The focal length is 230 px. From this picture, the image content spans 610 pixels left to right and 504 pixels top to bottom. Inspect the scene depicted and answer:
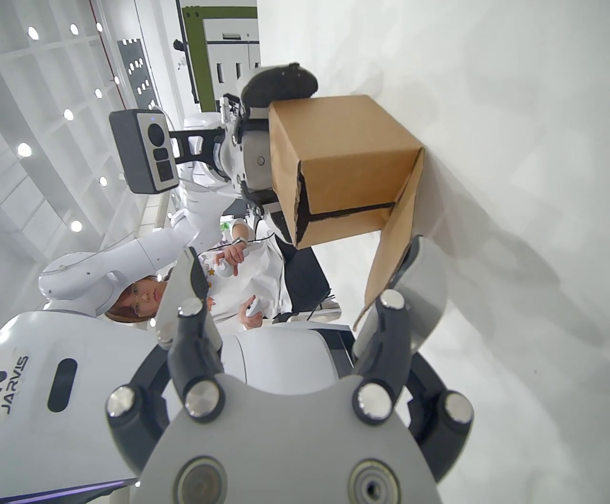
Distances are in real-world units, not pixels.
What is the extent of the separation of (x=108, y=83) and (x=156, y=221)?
11.109 feet

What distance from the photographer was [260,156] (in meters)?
0.220

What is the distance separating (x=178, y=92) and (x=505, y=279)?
6.773 m

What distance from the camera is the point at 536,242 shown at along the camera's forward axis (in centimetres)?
8.7

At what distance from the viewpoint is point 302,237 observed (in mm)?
165

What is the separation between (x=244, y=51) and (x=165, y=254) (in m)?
1.374

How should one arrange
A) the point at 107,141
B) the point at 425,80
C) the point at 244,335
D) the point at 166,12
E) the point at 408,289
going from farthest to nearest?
1. the point at 107,141
2. the point at 166,12
3. the point at 244,335
4. the point at 425,80
5. the point at 408,289

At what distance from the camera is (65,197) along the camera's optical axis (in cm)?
394.2

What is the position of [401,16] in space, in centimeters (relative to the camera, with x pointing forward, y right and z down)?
(12.9, 6.3, -13.4)

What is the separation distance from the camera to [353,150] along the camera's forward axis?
0.128 meters

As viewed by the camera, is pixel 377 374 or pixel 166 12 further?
pixel 166 12

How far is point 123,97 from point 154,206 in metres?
2.780

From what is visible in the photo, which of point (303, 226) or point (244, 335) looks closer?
point (303, 226)

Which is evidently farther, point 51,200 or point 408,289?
point 51,200

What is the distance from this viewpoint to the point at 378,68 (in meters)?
0.161

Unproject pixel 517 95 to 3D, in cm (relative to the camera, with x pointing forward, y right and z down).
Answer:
(8.2, 8.8, -5.7)

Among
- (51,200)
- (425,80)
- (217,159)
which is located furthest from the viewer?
(51,200)

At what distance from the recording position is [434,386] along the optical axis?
0.074 metres

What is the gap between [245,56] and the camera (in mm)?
1319

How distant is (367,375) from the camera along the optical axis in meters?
0.061

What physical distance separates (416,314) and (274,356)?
0.421 meters

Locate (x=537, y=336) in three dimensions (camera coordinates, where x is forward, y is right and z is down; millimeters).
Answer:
(91, 108, 45)

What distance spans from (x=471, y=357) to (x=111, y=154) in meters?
7.123
